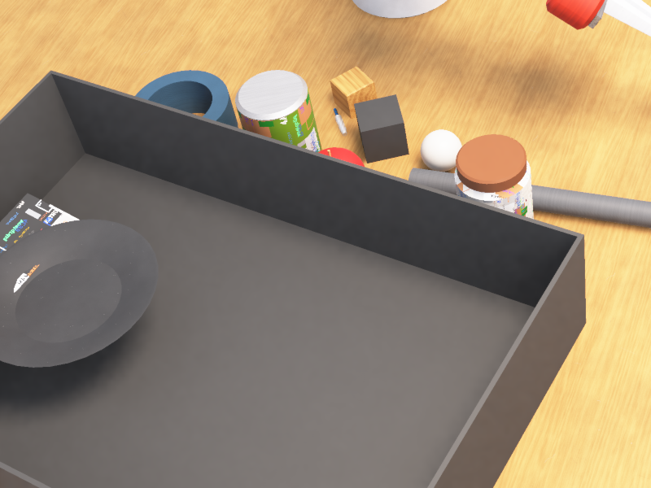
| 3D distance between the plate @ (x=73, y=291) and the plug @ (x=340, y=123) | 356 mm |
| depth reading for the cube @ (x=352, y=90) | 1345 mm |
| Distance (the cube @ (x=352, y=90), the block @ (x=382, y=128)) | 81 mm |
